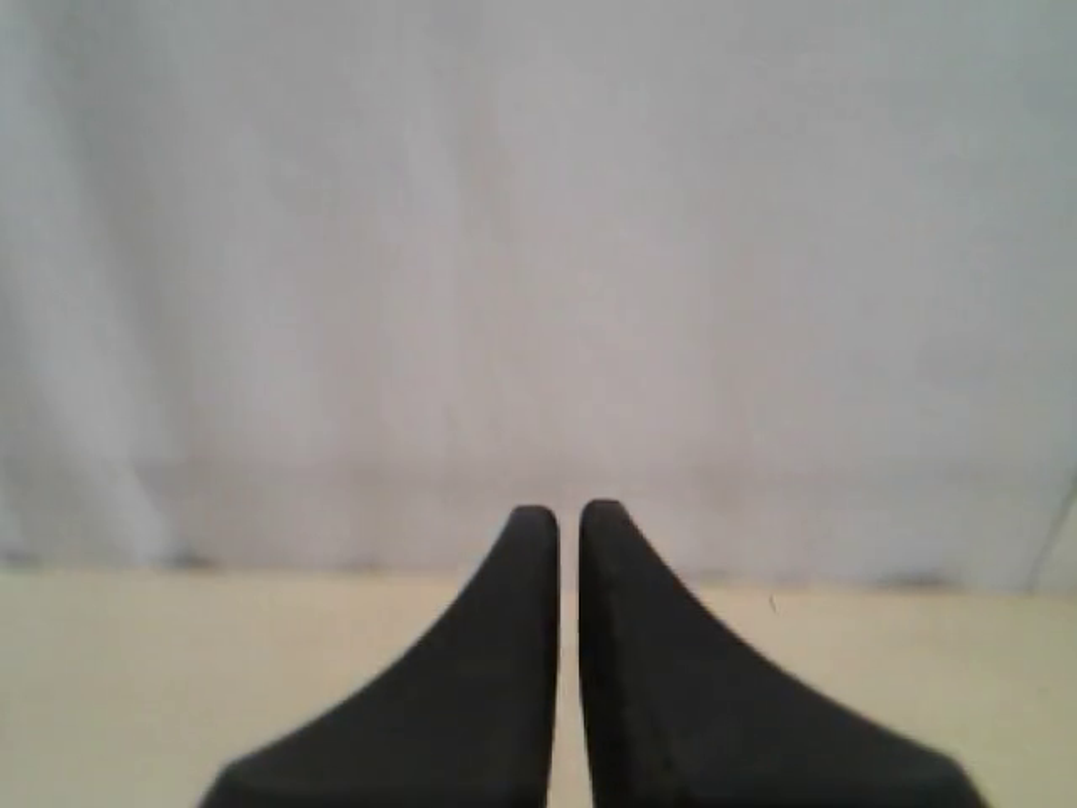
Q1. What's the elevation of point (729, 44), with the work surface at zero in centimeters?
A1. 40.3

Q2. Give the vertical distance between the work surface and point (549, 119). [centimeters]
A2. 36.4

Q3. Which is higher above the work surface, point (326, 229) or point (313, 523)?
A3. point (326, 229)

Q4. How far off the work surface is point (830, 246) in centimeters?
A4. 28.9

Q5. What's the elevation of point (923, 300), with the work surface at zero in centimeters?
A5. 25.2

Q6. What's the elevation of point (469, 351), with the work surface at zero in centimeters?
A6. 21.1

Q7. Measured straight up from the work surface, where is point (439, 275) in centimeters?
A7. 26.7

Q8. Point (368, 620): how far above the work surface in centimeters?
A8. 0.0

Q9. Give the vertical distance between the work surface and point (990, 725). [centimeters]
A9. 0.0

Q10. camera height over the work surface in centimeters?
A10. 42.9

